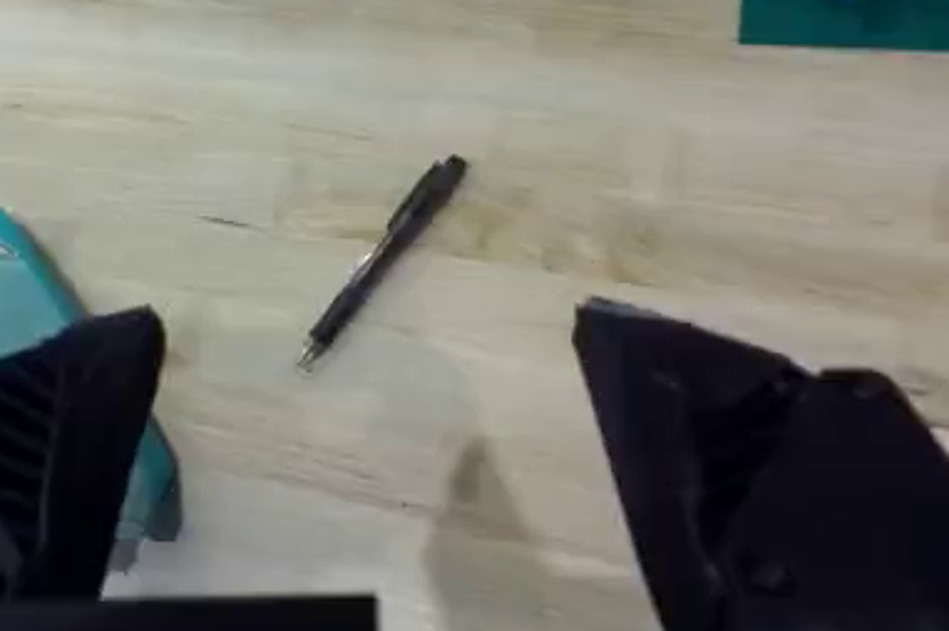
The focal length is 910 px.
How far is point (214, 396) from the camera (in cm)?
49.5
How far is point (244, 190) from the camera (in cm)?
53.1
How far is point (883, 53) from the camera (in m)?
0.47
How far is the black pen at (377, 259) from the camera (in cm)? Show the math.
True size ≈ 13.5 cm
Edge pixels: (303, 350), (460, 158)
Size in the image = √((460 - 303)² + (350 - 158)²) = 248 px
Distance from the camera = focal length · true size / size in the image = 910 · 13.5 / 248 = 49.5 cm
